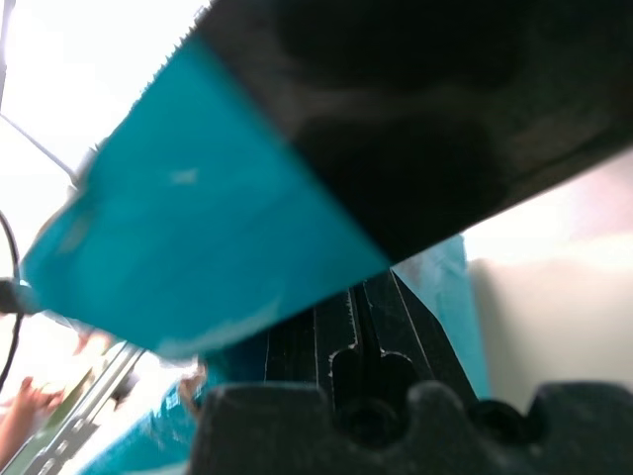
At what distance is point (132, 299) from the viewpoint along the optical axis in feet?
0.226

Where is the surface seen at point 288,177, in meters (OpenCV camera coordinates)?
(-0.004, -0.009, 0.057)

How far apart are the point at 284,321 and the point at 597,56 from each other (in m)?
0.056

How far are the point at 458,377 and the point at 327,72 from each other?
0.048m

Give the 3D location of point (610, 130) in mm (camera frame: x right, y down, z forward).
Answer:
(39, -14, 51)

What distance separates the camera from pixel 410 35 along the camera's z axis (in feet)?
0.151

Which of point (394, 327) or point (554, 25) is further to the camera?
point (394, 327)

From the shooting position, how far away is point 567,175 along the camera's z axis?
59mm

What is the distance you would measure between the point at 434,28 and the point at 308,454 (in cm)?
5.0

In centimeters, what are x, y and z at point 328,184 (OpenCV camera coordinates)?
(0.2, -0.8, 6.0)

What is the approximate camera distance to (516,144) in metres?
0.056

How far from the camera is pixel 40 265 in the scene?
0.227ft

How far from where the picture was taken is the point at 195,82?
0.050 m

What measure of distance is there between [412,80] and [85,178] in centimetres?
5.3

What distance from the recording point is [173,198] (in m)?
0.058

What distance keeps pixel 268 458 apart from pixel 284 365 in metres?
0.020

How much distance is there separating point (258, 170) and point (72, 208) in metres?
0.034

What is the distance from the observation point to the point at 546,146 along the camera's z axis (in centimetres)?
5.5

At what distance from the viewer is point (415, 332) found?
0.212ft
